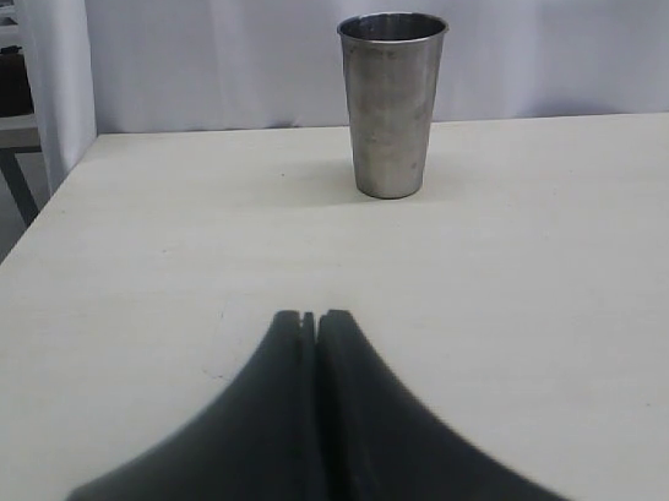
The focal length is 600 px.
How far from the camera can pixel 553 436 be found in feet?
1.06

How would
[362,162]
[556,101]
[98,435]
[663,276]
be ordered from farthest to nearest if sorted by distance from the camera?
[556,101] > [362,162] > [663,276] > [98,435]

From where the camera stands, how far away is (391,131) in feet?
1.62

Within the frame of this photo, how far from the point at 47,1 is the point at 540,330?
51.2cm

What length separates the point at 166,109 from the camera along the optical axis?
26.00 inches

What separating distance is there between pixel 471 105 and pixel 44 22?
1.448ft

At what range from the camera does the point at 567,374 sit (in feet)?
1.18

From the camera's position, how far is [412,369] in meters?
0.36

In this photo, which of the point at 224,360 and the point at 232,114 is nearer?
the point at 224,360

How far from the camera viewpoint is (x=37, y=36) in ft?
1.85

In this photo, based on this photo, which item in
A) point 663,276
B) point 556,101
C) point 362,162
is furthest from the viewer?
point 556,101

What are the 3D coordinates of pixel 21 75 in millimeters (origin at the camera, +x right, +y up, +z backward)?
(-396, 222, -753)

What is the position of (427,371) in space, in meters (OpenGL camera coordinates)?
(0.055, -0.072, -0.363)

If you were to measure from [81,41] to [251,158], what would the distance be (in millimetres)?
206

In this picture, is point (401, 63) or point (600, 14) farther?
point (600, 14)

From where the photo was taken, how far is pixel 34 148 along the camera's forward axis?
738 mm

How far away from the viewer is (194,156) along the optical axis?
626 millimetres

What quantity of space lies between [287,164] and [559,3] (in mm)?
318

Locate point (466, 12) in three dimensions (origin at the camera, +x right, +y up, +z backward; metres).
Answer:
(0.134, 0.241, -0.608)

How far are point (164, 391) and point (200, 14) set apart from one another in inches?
15.94

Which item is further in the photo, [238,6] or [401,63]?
[238,6]

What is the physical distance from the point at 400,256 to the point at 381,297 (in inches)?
2.00

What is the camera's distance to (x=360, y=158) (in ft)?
1.72
